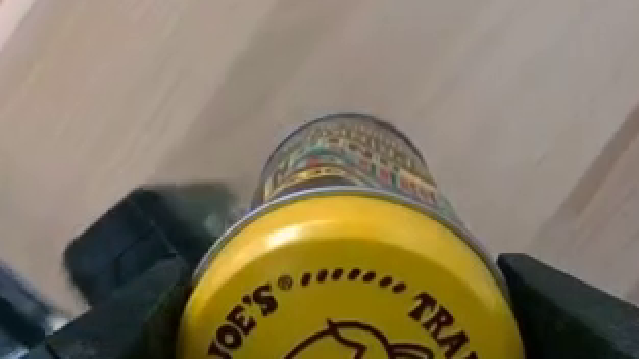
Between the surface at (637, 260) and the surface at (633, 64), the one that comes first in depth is the surface at (633, 64).
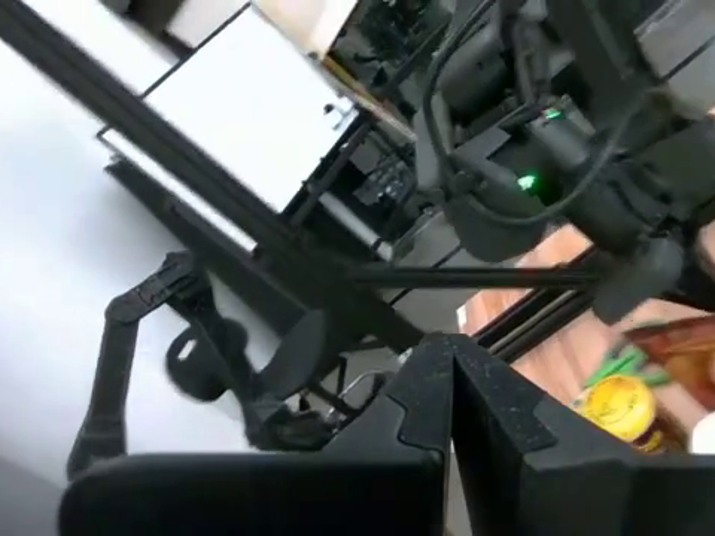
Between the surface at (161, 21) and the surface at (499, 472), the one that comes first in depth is the surface at (499, 472).
